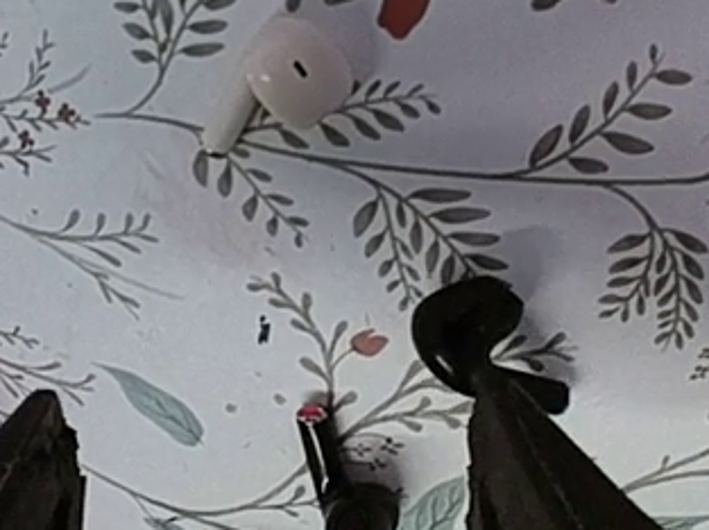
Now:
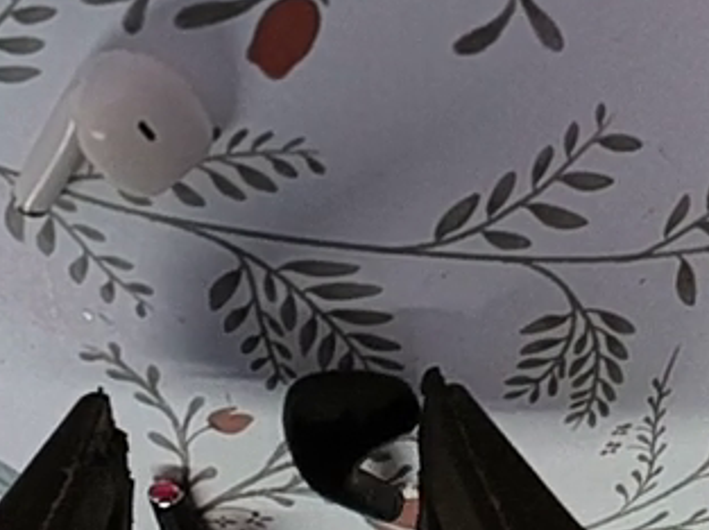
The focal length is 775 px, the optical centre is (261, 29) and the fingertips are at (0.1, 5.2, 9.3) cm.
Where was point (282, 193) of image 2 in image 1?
[408, 132]
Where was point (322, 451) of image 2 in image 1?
[454, 342]
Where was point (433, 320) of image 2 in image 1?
[533, 240]
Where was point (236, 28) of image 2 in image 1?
[369, 1]
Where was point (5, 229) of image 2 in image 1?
[193, 177]
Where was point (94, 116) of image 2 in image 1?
[261, 62]
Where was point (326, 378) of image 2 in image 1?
[448, 292]
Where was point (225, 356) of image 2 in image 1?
[365, 280]
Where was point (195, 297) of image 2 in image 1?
[342, 227]
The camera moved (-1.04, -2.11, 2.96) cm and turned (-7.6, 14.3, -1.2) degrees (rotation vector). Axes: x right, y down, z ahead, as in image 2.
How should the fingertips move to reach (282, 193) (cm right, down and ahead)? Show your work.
Match in image 1: (408, 132)
Lens distortion: small
Without the rotation = (408, 132) rotated by (7.6, -14.3, 1.2) degrees = (211, 28)
Parallax in y = 28 − 193 = -165 px
Pixels from centre = 28 − 29 = -1 px
Depth = (focal length × move down − pixels from centre × move ahead) / parallax = (775 × (-2.11) − (-1) × 2.96) / (-165) = (-1635.25 − (-2.96)) / (-165) = -1632.29 / (-165) = 9.9 cm
Right of the camera = (x − centre x) × depth / focal length = (282 − 261) × 9.9 / 775 = 0.3 cm
Down from the camera = (y − centre y) × depth / focal length = (193 − 29) × 9.9 / 775 = 2.1 cm
Offset = (right, down, depth) − fingertips = (0.3, 2.1, 9.9) − (0.1, 5.2, 9.3) = (0.2, -3.1, 0.6) cm
Between the fingers? no
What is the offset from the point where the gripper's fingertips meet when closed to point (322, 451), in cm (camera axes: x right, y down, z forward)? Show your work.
Match in image 1: (454, 342)
Lens distortion: too large to triangulate
Estimated depth ≈ 9.7 cm
Right of the camera ≈ 0.9 cm
Down from the camera ≈ 5.9 cm
Offset = (right, down, depth) − fingertips = (0.9, 5.9, 9.7) − (0.1, 5.2, 9.3) = (0.8, 0.7, 0.4) cm
Between the fingers? yes
